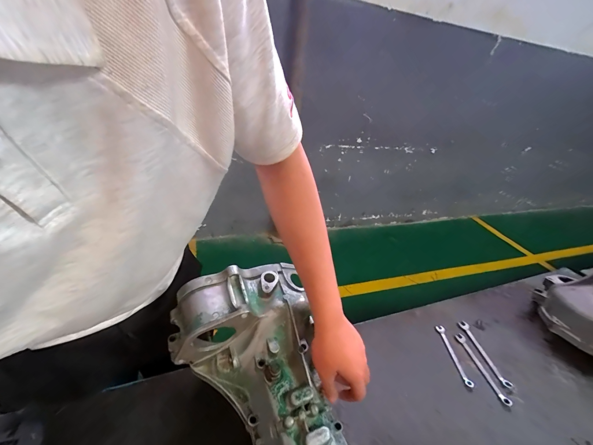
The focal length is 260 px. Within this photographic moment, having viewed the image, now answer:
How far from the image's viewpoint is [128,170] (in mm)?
194

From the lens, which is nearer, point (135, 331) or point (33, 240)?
point (33, 240)

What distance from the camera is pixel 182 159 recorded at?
238mm

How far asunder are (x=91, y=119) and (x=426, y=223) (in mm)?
2714

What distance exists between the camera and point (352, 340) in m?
0.379

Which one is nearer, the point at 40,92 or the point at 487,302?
the point at 40,92

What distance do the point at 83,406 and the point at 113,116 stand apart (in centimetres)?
54.8

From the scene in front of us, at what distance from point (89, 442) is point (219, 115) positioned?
57.1 cm

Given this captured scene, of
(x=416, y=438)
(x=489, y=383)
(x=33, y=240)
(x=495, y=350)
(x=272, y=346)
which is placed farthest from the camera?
(x=495, y=350)

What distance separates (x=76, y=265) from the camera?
0.704 feet

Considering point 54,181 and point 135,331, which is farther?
point 135,331

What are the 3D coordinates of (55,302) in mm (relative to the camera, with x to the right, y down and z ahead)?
(-200, 67, 219)

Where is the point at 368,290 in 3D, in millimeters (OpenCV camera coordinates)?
(477, 446, 1734)

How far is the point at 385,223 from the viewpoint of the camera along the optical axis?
7.647 ft

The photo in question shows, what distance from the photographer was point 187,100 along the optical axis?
0.216 meters

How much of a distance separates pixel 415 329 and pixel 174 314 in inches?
23.27

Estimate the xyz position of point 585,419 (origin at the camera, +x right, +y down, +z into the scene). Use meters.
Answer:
(0.630, 0.429, 0.573)

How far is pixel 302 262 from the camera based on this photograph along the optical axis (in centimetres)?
37.2

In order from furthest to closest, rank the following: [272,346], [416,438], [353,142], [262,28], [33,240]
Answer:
[353,142], [416,438], [272,346], [262,28], [33,240]

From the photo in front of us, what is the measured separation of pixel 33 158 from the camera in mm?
156

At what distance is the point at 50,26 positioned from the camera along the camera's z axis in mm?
131

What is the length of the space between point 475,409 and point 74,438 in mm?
754

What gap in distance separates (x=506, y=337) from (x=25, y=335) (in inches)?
38.04
